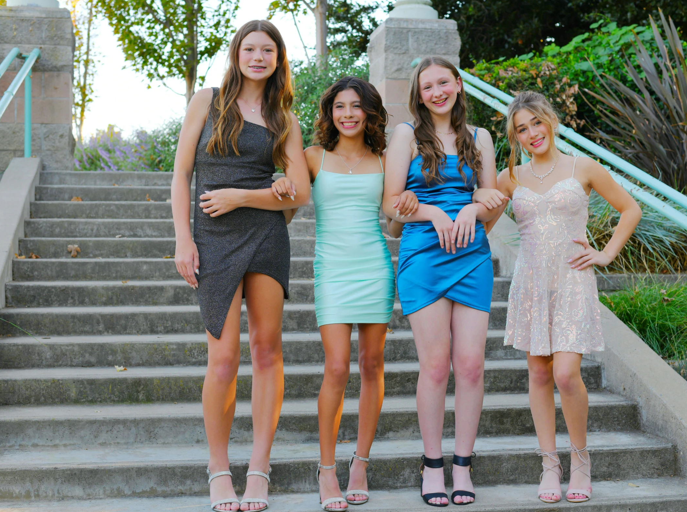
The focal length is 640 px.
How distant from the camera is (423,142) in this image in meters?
2.71

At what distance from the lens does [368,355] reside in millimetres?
2652

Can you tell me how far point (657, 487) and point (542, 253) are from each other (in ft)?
3.98

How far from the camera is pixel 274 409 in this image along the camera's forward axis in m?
2.65

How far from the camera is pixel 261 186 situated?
2657mm

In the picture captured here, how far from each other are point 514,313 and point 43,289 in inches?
113

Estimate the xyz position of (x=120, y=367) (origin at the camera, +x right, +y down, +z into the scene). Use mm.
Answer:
(-1222, 610, 3478)

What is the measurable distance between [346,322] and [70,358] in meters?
1.81

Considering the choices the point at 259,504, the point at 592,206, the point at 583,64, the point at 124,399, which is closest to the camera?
the point at 259,504

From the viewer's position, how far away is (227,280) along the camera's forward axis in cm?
255

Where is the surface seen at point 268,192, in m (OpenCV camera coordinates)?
(-0.31, -0.26, 2.58)

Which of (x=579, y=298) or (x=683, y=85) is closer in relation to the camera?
(x=579, y=298)

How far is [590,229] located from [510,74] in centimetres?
248

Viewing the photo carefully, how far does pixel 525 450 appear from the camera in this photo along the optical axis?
9.84ft

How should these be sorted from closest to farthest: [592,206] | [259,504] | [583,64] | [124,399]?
[259,504] → [124,399] → [592,206] → [583,64]

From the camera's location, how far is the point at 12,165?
528cm

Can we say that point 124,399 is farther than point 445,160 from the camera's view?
Yes

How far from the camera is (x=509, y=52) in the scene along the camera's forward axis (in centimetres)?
1300

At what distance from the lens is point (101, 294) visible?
403 cm

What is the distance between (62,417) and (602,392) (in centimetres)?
286

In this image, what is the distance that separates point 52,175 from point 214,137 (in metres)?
3.53

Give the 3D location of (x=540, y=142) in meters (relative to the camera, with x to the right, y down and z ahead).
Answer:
(0.87, -0.50, 2.81)

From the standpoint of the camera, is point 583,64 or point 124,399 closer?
point 124,399
